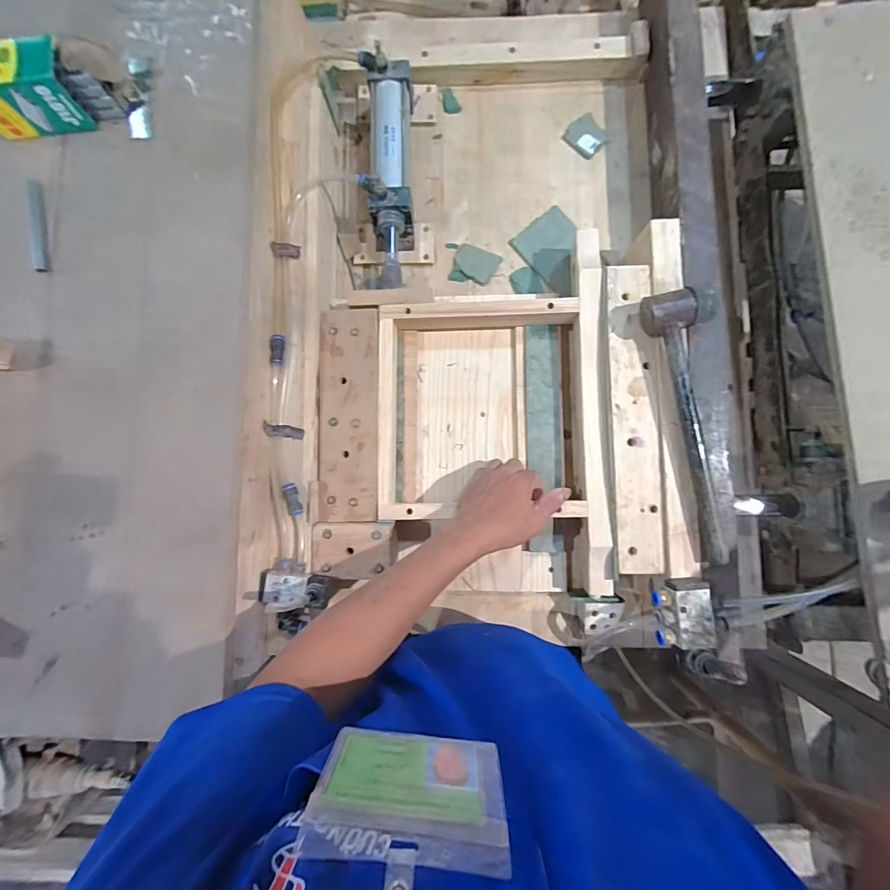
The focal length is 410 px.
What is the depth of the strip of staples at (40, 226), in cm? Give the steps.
Edges: (35, 180), (41, 273)
True size ≈ 11.1 cm
Apparent size = sqrt((41 - 35)^2 + (273 - 180)^2) = 93 px
Depth = focal length * true size / apparent size = 410 * 11.1 / 93 = 48.9 cm
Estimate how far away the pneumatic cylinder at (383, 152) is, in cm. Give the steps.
Edges: (377, 44), (391, 288)
True size ≈ 35.5 cm
Apparent size = sqrt((391 - 377)^2 + (288 - 44)^2) = 244 px
Depth = focal length * true size / apparent size = 410 * 35.5 / 244 = 59.7 cm
